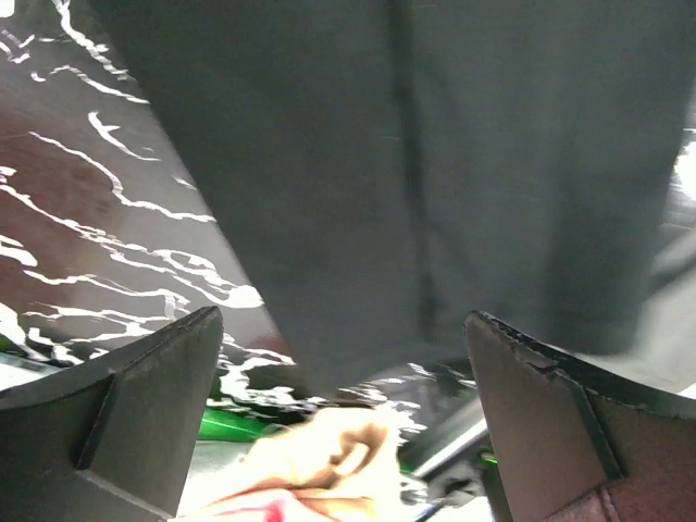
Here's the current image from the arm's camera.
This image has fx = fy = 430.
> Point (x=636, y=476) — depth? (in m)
0.063 m from the camera.
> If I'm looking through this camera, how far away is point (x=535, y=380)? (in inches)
3.8 in.
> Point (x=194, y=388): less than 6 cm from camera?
No
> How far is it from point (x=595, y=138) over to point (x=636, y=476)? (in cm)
approx 16.8 cm
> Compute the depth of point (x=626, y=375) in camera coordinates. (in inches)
Its depth is about 12.2 in.
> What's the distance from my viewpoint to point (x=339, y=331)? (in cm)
Point (x=339, y=331) sits about 25.2 cm away.
